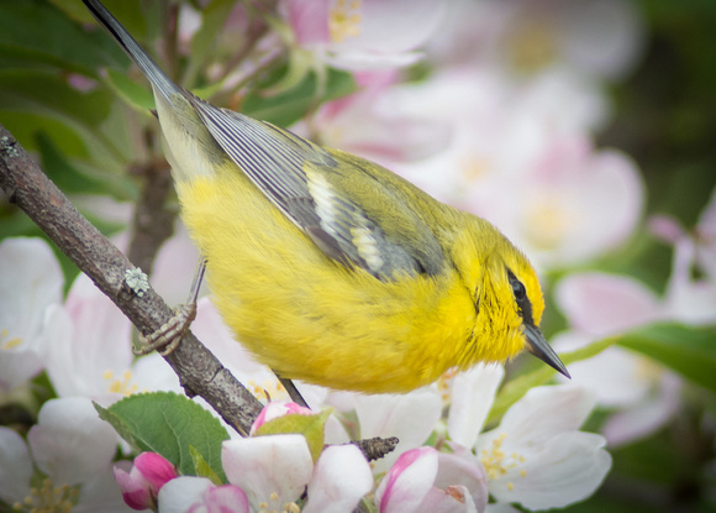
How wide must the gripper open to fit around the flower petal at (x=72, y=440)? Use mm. 15
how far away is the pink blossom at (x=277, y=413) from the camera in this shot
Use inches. 7.7
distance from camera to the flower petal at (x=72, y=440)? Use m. 0.211
